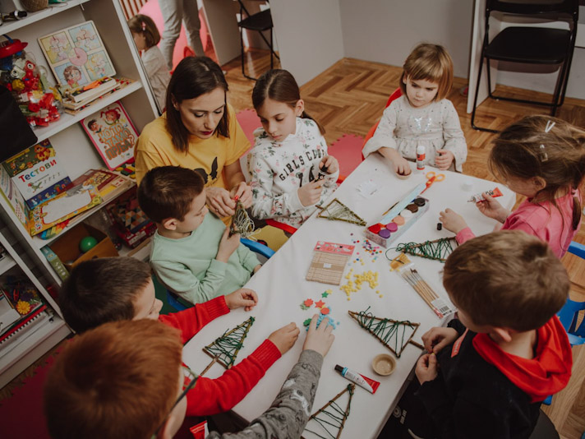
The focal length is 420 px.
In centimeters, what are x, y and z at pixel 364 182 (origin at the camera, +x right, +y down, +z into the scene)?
(32, -16, 185)

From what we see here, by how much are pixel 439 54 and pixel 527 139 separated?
0.79m

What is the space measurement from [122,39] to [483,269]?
2.07m

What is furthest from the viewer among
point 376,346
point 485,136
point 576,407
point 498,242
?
point 485,136

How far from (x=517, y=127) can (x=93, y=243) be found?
2224 mm

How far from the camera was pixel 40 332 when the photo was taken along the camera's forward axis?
7.25ft

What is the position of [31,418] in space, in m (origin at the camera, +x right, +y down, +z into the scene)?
(-1.26, 0.96, 1.99)

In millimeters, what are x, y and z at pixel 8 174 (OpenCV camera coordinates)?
(-1432, -226, 2070)

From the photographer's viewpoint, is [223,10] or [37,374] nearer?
[37,374]

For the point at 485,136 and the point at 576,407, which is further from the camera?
the point at 485,136

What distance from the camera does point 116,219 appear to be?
2589 millimetres

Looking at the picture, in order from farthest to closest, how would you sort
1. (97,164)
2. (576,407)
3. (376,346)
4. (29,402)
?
(97,164) > (29,402) > (576,407) > (376,346)

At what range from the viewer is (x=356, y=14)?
4341mm

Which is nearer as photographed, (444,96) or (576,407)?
(576,407)

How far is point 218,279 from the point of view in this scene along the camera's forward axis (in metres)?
1.59

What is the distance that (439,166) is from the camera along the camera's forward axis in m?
1.94

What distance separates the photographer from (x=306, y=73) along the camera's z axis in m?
4.31

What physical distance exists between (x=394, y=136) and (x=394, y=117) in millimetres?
121

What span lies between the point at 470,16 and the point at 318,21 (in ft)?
4.68

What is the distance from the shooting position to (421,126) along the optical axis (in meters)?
2.15

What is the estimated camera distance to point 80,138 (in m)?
2.39

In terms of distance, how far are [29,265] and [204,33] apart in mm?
3668

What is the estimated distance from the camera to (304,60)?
4.22 metres
